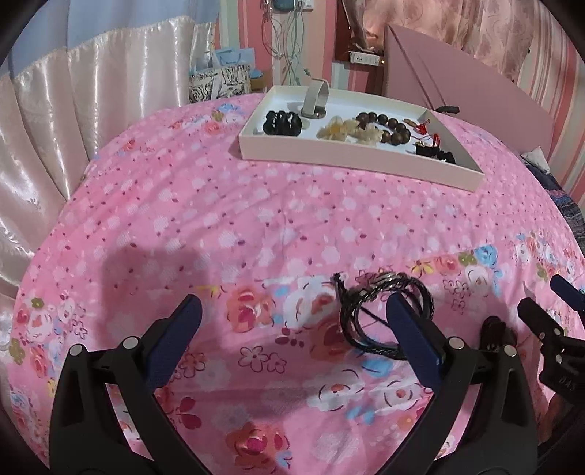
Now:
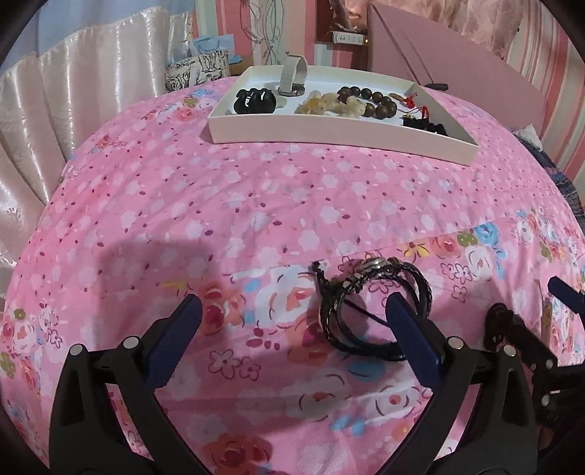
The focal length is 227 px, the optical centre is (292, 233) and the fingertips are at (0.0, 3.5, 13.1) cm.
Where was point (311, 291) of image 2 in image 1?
[332, 298]
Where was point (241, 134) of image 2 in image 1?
[269, 153]
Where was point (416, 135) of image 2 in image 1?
[427, 163]
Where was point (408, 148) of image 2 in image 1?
[419, 175]
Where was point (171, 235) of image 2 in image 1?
[205, 242]
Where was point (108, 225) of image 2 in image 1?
[141, 228]
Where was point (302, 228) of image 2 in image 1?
[325, 244]
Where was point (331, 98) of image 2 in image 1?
[352, 125]
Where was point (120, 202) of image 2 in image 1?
[153, 207]
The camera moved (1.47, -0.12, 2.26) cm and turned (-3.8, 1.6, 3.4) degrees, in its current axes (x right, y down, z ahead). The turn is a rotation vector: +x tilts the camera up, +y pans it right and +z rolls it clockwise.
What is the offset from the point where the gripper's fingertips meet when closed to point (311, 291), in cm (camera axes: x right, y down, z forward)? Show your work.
Same point in image 1: (332, 298)
Lens distortion: too large to triangulate
Depth by eye ~ 13.3 cm
Right of the camera = (x - centre x) * depth / focal length = (311 - 292) * 13.3 / 227 = 1.1 cm
Down from the camera = (y - centre y) * depth / focal length = (291 - 233) * 13.3 / 227 = 3.4 cm
Offset = (right, down, depth) - fingertips = (1.1, 3.4, 13.3) - (0.0, 3.5, 13.1) = (1.1, -0.1, 0.2) cm
If I closed now, would that point be between the fingertips? yes
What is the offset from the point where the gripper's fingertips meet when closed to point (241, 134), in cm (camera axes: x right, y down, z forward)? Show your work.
Same point in image 1: (269, 153)
Lens distortion: too large to triangulate
Depth by eye ~ 21.9 cm
Right of the camera ~ -5.3 cm
Down from the camera ~ -10.4 cm
Offset = (right, down, depth) - fingertips = (-5.3, -10.4, 21.9) - (0.0, 3.5, 13.1) = (-5.3, -13.9, 8.8) cm
If I closed now, would that point be between the fingertips? no
